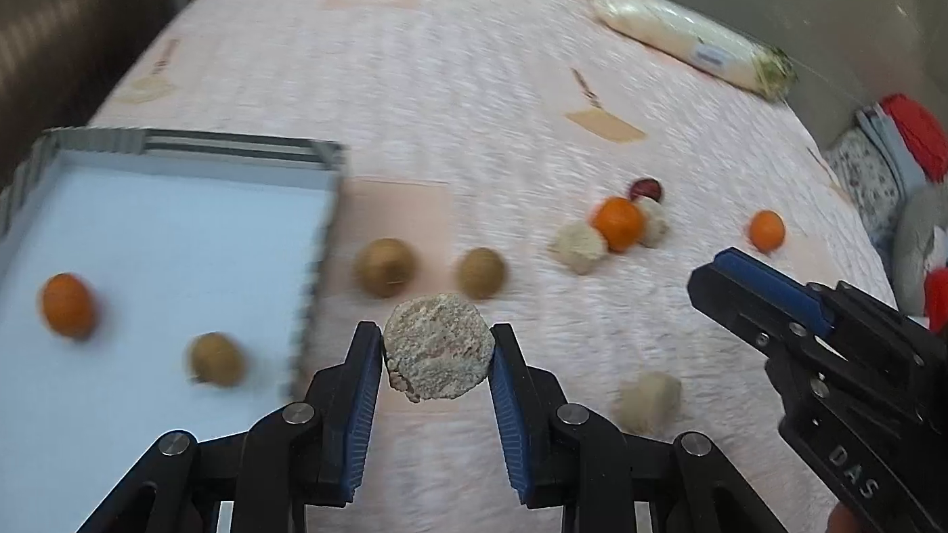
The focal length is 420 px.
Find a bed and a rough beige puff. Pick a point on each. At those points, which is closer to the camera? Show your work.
Bed: at (472, 67), depth: about 33.5 cm
Rough beige puff: at (438, 348), depth: about 10.3 cm
Depths: 10.3 < 33.5
Closer: rough beige puff
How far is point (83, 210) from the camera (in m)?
0.198
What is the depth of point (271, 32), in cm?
33.9
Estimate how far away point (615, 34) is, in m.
0.441
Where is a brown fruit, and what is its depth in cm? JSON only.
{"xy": [216, 359], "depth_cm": 14.8}
